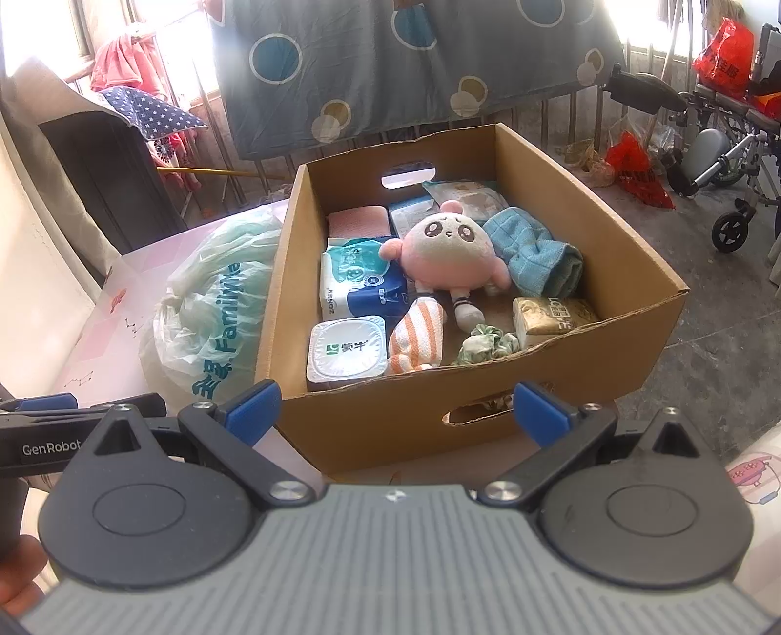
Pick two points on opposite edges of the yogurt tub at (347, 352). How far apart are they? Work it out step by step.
Actual span ≈ 6.4 cm
Opposite edges: (308, 353), (386, 345)
Span in the image = sqrt((386 - 308)^2 + (353 - 345)^2) = 78 px
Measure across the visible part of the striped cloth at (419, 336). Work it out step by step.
Actual span ≈ 4.4 cm
Opposite edges: (391, 334), (443, 338)
Span in the image = sqrt((443 - 391)^2 + (338 - 334)^2) = 52 px
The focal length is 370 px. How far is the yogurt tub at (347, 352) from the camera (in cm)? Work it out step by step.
Depth = focal length * actual span / span in the image = 370 * 6.4 / 78 = 30.4 cm
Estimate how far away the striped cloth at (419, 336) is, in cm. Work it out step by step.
Depth = focal length * actual span / span in the image = 370 * 4.4 / 52 = 31.3 cm
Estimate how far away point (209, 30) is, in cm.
103.1
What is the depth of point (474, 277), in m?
0.359
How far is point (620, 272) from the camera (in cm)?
26.1
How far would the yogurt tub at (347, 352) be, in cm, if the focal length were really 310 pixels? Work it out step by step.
Depth = focal length * actual span / span in the image = 310 * 6.4 / 78 = 25.4 cm
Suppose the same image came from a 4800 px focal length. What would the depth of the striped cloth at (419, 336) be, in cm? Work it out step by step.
Depth = focal length * actual span / span in the image = 4800 * 4.4 / 52 = 406.2 cm
